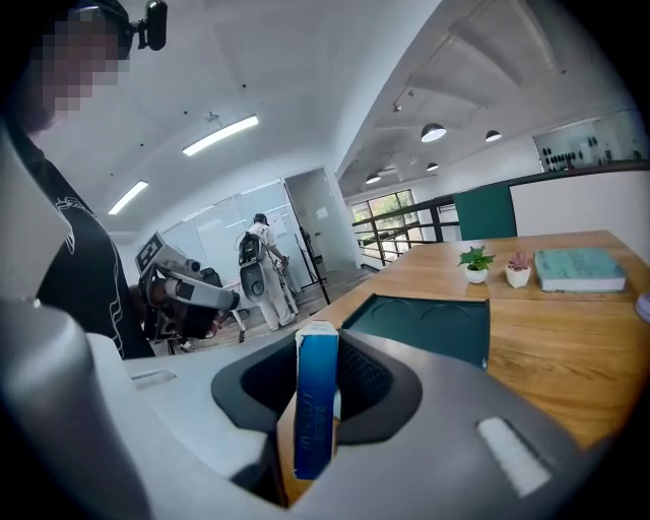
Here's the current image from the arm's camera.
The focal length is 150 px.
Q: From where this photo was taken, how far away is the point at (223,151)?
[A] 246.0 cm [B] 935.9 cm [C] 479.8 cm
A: [A] 246.0 cm
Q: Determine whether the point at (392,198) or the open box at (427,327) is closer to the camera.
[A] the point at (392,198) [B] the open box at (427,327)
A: [B] the open box at (427,327)
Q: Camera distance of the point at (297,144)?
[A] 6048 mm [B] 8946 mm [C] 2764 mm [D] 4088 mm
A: [C] 2764 mm
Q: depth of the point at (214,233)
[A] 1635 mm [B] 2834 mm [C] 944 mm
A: [B] 2834 mm
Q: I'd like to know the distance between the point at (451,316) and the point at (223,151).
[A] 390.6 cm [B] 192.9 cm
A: [A] 390.6 cm
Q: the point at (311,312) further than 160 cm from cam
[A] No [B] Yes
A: [B] Yes
